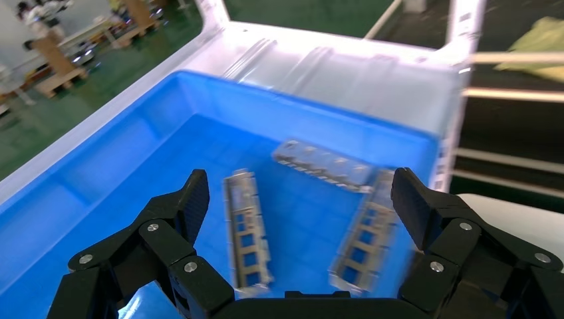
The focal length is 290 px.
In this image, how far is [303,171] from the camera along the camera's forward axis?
1.141 ft

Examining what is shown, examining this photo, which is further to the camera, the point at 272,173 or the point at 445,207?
the point at 272,173

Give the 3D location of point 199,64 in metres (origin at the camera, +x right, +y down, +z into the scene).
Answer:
(-0.169, -0.200, 0.582)

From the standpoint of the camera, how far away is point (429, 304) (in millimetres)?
71

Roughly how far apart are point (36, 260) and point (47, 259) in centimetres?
1.2

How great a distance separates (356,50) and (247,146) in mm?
279

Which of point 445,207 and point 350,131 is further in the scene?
point 350,131

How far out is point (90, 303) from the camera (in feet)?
0.245

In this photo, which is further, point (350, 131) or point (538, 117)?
point (538, 117)

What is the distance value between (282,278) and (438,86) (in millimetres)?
353

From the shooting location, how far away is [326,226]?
0.983 ft

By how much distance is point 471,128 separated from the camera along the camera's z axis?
128.3 cm

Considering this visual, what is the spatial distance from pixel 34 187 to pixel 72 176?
0.116ft

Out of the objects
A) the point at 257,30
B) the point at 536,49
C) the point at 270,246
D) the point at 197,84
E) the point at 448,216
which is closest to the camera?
the point at 448,216

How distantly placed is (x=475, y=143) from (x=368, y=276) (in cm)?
123.7

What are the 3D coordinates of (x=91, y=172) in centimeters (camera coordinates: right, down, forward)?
(-23.0, 1.1, 34.5)

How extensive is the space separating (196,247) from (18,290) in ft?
0.626

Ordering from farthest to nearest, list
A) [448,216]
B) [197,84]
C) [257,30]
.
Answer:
[257,30]
[197,84]
[448,216]

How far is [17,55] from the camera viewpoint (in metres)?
3.479

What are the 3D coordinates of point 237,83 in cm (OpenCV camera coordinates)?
(-5.8, -10.4, 37.6)

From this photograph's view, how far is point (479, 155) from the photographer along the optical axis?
1.182m

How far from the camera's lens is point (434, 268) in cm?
8.2

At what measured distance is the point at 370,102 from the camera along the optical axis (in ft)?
1.402
